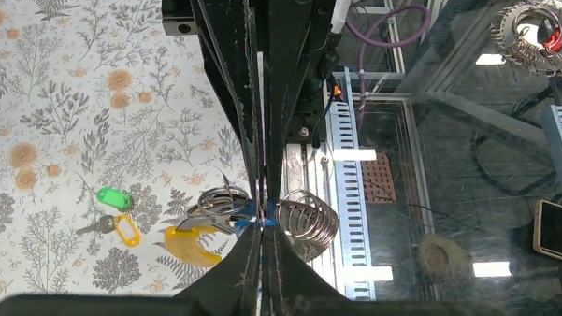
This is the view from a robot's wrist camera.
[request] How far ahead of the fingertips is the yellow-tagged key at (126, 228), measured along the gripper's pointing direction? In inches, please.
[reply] 7.6 inches
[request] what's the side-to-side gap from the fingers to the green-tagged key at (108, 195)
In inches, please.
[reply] left: 8.7 inches
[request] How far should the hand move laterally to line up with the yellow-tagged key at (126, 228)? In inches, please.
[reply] left: 7.5 inches
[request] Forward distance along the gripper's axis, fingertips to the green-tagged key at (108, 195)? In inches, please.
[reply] 9.3 inches
